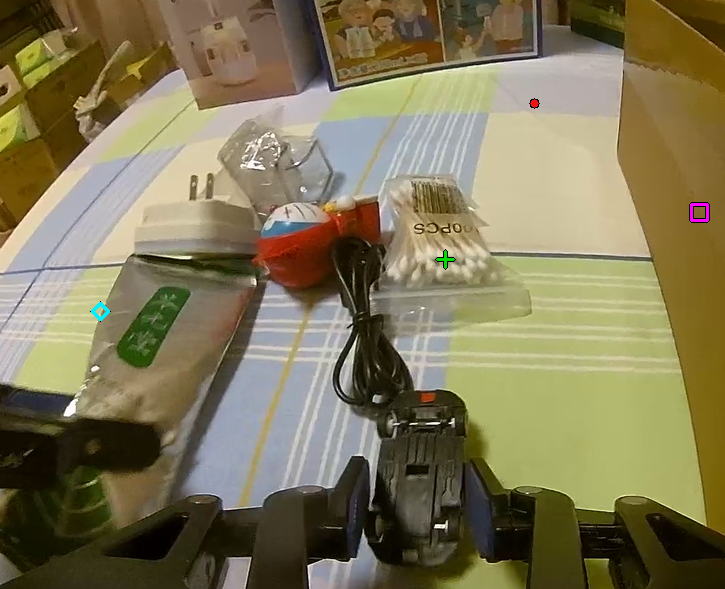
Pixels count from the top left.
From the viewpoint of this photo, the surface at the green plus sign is 23 cm away.
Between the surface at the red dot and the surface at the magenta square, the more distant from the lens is the surface at the red dot.
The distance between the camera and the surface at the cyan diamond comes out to 31 cm.
